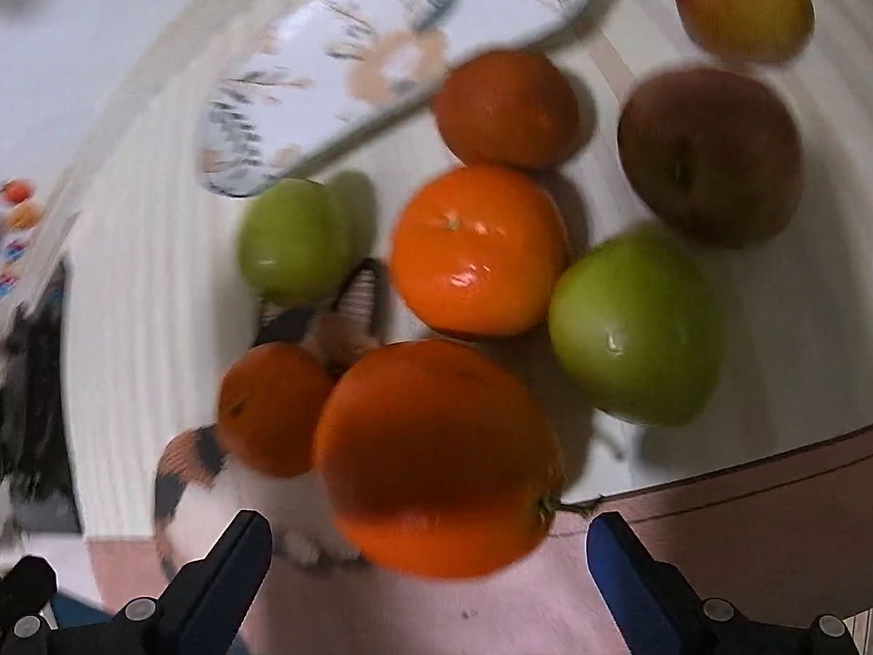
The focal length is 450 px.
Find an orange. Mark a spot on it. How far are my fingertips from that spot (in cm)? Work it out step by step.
Where the fingertips would meet: pixel (432, 518), depth: about 12.9 cm
Orange: pixel (481, 241), depth: about 13.0 cm
Forward = object depth - fingertip depth = 13.0 - 12.9 = 0.1 cm
Right of the fingertips: about 1.5 cm
Down from the fingertips: about -8.3 cm
Straight-line distance = sqrt(forward^2 + right^2 + down^2) = sqrt(0.1^2 + 1.5^2 + (-8.3)^2) = 8.4 cm
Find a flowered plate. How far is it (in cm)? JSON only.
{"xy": [336, 80], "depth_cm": 20.7}
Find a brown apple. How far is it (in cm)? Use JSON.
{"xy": [710, 146], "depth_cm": 9.2}
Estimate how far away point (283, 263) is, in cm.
17.8
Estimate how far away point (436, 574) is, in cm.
12.1
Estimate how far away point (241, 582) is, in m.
0.088
